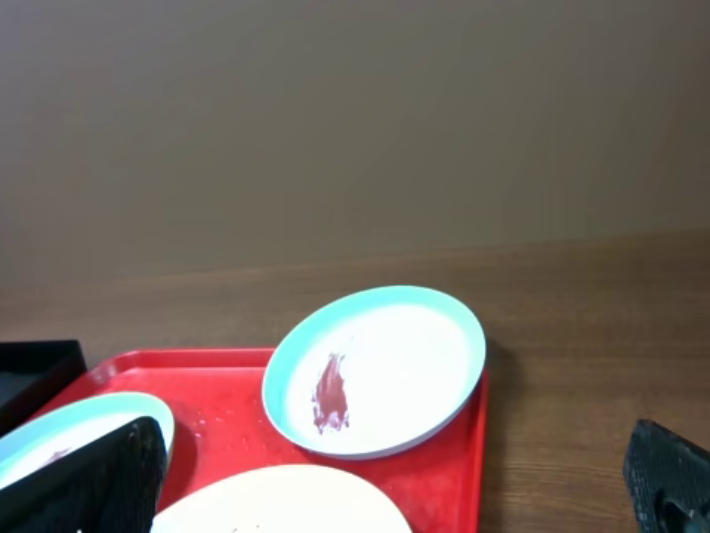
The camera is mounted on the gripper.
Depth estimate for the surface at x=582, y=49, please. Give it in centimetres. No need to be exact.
49 cm

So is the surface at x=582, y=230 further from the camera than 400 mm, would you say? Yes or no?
yes

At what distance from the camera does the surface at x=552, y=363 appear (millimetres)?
380 mm

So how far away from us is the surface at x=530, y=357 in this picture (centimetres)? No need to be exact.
39 cm

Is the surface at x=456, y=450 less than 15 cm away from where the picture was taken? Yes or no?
no

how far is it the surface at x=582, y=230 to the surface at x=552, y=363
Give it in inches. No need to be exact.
10 in

